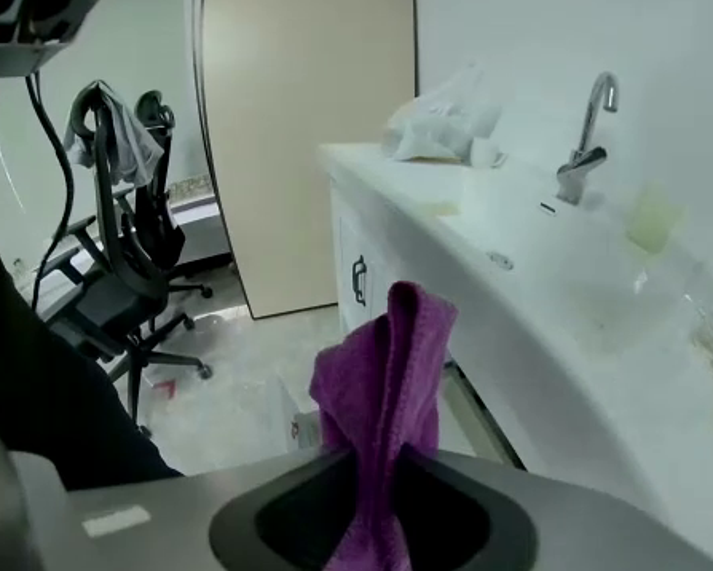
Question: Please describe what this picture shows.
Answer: The picture shows a purple cloth held by a gripper in a room with a white sink counter on the right, a beige door or panel behind it, and black office chairs on the left.

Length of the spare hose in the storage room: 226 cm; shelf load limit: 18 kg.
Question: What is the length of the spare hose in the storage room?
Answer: 226 cm

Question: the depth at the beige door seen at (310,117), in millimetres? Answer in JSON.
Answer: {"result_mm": 942}

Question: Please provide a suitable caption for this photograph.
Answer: A gripper holds a purple cloth beside a white sink counter.

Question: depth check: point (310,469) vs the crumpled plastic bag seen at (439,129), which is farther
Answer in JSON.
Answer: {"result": "crumpled plastic bag seen at (439,129)"}

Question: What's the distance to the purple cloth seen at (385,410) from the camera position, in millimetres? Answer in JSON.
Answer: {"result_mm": 89}

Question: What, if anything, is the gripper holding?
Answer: The gripper is holding a purple cloth.

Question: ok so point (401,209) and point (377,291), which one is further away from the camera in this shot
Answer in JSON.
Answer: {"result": "point (377,291)"}

